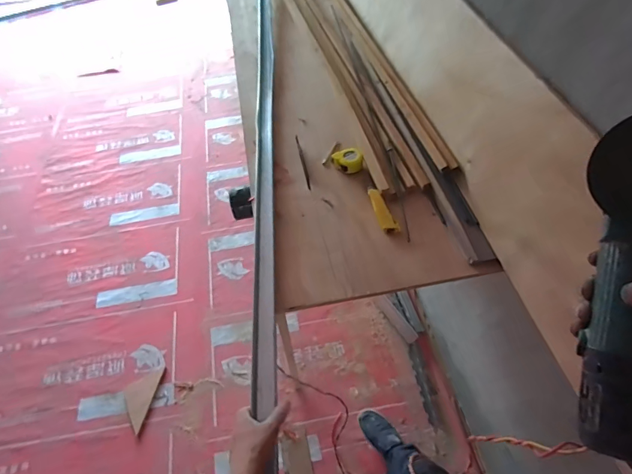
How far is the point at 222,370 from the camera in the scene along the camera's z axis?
163.3 centimetres

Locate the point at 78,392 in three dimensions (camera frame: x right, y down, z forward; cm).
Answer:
(-104.2, 68.2, 161.9)

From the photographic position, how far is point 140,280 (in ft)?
6.501

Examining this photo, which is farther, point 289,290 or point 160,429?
point 160,429

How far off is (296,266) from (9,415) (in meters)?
1.612

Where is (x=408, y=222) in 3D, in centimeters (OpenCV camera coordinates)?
(22.4, -3.6, 94.8)

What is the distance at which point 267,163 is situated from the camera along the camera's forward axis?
1.091 metres

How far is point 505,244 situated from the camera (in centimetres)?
84.8

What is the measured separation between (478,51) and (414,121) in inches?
9.71

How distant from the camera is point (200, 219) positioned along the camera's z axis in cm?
220.2

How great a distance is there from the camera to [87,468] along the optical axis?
57.14 inches

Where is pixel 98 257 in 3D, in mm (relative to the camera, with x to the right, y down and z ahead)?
(-1207, 117, 2070)

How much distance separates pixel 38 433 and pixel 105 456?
12.43 inches

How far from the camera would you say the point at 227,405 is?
1561mm

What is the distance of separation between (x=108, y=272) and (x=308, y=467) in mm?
1421

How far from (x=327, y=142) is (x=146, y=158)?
1829 millimetres

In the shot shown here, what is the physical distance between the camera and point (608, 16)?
2.108ft

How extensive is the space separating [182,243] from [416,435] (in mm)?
1481

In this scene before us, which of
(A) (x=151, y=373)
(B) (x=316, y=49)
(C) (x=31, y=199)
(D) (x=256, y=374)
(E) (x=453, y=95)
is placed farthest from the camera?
(C) (x=31, y=199)

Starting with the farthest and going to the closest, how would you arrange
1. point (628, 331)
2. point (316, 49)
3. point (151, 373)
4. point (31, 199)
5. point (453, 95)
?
point (31, 199)
point (151, 373)
point (316, 49)
point (453, 95)
point (628, 331)

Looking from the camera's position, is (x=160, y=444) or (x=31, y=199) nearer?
(x=160, y=444)

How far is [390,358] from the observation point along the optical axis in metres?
1.643

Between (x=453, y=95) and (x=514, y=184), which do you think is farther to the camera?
(x=453, y=95)
